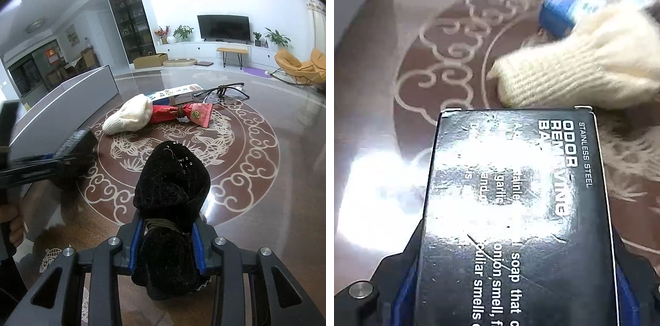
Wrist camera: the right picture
Let me know the depth of the table at x=335, y=147.
Answer: It's 16.9 centimeters away.
Quick one: point x=379, y=282 or point x=345, y=217, which is farther out from the camera?
Answer: Point x=345, y=217.
Which one is closer to the lens, point x=401, y=34 or point x=359, y=258, in this image?
Answer: Should be point x=359, y=258.
Is the black box at x=518, y=253 nearer than 5 centimeters to the camera or not?
Answer: no
In the actual world, point x=626, y=115 is how far from the black box at x=518, y=253?
Answer: The distance is about 14.3 centimeters.
Check whether point x=626, y=115 lies at a greater depth than point x=401, y=277.
Answer: yes
Range to point x=365, y=294?
Answer: I'd say 8.5 centimeters.
